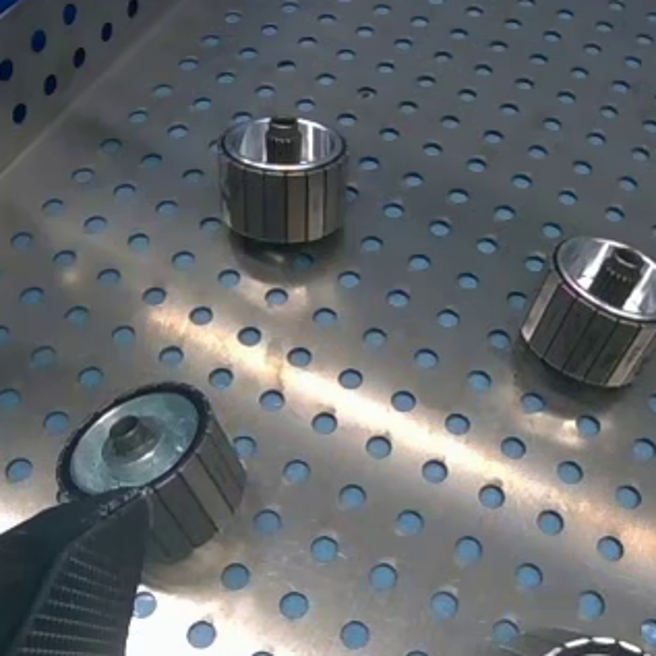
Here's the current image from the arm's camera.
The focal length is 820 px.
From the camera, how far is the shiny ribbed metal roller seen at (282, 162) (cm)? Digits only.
24.7
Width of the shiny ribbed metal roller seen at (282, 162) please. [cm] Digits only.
3.7
